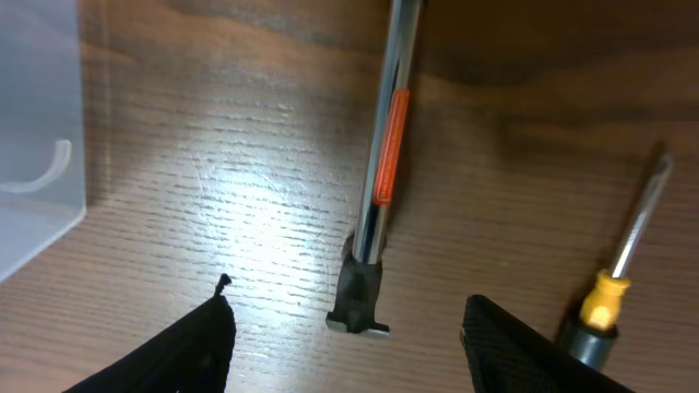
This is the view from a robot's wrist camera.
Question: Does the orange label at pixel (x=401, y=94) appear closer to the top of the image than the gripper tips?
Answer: Yes.

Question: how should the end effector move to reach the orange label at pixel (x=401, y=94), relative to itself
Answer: 1.6 centimeters right, 5.5 centimeters up and 3.3 centimeters forward, relative to the hand.

